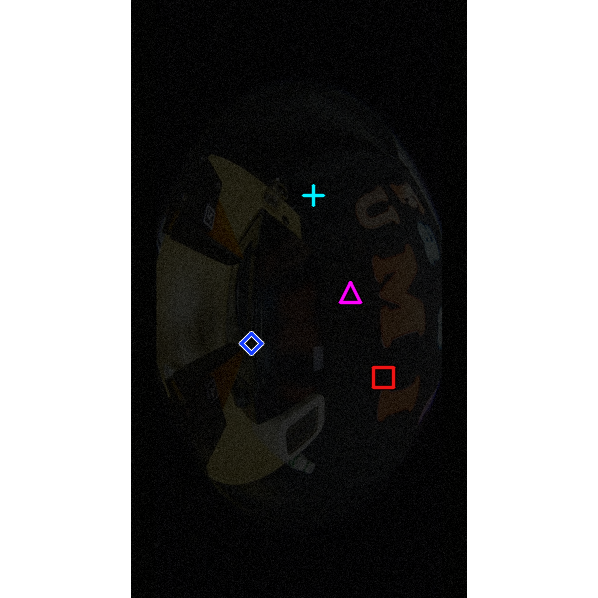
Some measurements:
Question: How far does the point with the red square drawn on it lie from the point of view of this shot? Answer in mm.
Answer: 391

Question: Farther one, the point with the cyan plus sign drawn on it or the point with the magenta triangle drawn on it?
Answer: point with the cyan plus sign drawn on it

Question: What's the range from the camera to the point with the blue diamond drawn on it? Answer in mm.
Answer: 210

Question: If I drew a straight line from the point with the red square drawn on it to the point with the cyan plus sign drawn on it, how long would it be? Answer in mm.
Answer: 1071

